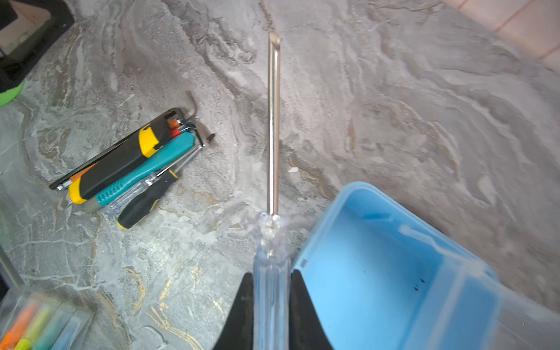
Estimate the camera's range to point (137,17). About 13.2 inches.
Please report how much more distance separates the camera from point (181,102) than from point (377,232). About 2.1 inches.
Could you check which is nearer to the camera, point (263,37) or point (355,151)? Point (355,151).
If you stretched a string from point (164,292) straight to point (377,232), how long would it be? About 10.7 inches.
How far into the scene is point (383,338), counting from the camera? About 8.7 inches.
Is the gap between the camera and point (164,292) smaller than 4 inches? No.
